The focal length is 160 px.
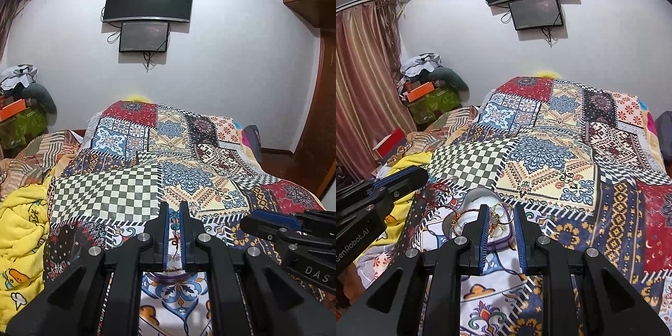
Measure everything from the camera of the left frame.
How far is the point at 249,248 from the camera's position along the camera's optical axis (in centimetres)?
6.5

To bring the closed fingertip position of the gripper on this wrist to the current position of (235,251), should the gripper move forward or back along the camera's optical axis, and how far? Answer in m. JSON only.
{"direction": "back", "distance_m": 0.062}

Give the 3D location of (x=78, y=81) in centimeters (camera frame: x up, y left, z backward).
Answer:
(79.5, 84.5, -114.7)

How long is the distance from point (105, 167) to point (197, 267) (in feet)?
1.507

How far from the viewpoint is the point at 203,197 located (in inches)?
11.52

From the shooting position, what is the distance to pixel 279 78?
1212 millimetres

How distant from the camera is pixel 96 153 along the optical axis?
0.479m

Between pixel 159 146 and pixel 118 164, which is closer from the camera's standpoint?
pixel 118 164

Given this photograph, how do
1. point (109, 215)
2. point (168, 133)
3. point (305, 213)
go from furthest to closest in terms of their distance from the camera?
point (168, 133), point (109, 215), point (305, 213)

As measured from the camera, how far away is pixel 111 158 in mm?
493

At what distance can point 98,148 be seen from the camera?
0.483 metres

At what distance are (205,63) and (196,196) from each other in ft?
4.412

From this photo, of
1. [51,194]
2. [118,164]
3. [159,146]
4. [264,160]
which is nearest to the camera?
[51,194]

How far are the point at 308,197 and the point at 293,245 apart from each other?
37.2 centimetres

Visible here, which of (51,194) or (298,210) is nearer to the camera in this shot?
(298,210)

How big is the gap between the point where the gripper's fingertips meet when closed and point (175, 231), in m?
0.114

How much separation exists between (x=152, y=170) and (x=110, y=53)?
4.293 feet

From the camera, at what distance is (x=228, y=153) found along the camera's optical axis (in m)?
0.651

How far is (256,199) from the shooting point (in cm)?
29.6

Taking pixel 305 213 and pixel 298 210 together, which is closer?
pixel 305 213

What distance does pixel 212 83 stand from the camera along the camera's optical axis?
1280mm

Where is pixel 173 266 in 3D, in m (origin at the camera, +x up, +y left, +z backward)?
(-0.130, -0.006, -0.180)

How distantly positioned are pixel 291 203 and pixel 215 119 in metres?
0.619

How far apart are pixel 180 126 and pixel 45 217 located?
627mm

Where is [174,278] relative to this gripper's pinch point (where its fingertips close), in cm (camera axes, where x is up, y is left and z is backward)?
(-10.4, -0.1, -3.3)

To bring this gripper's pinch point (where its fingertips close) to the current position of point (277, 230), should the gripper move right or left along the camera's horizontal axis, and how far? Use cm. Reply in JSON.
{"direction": "right", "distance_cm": 8.4}

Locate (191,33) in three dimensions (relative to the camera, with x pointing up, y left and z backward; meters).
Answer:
(1.154, -0.187, -0.993)
